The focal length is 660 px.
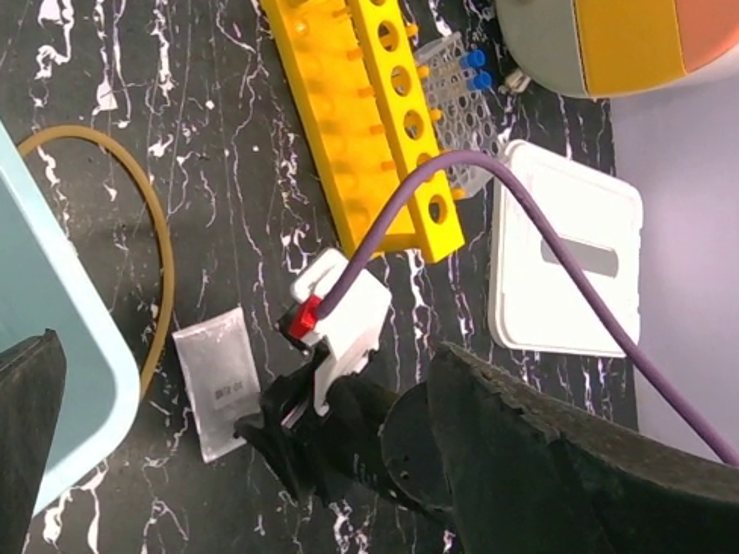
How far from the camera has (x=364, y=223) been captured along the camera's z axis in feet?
1.794

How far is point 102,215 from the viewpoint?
39.7 centimetres

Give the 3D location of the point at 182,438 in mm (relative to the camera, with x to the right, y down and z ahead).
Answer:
(-129, 111, 438)

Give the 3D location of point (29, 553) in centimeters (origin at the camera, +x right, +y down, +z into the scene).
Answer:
(-20.1, 16.6, 36.2)

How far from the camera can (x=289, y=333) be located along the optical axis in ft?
1.125

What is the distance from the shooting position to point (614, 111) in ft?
2.936

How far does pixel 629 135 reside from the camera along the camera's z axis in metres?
0.898

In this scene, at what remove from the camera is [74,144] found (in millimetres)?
385

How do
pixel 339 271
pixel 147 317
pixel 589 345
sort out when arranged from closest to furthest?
pixel 339 271 < pixel 147 317 < pixel 589 345

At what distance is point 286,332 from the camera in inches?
13.61

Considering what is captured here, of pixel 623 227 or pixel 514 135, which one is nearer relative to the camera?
pixel 514 135

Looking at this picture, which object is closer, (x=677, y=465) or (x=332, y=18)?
(x=677, y=465)

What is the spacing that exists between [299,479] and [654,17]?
1.570 feet

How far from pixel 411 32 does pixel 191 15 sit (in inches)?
8.64

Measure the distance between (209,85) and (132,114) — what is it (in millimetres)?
67

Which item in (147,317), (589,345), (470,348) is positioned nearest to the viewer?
(147,317)

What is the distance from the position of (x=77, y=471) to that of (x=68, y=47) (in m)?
0.272

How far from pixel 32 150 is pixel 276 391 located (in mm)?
206

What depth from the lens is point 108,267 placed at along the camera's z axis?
0.400m

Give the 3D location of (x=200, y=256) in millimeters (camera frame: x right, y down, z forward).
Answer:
(-119, -14, 450)

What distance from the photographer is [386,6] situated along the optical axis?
457 mm

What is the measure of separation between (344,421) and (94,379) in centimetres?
15.4

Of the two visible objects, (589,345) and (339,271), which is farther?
(589,345)
